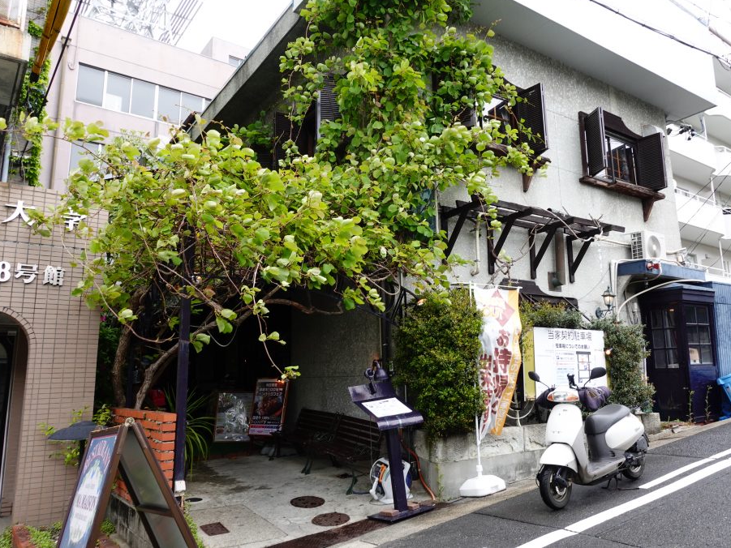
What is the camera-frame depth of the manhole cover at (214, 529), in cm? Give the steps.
Opposite edges: (200, 527), (229, 531)
Actual span parallel to the image plane ≈ 33.1 cm
Span in the image = √((229 − 200)² + (531 − 527)²) = 29 px
Focal length ≈ 560 px
Depth = focal length × actual span / span in the image = 560 × 33.1 / 29 = 639.2 cm
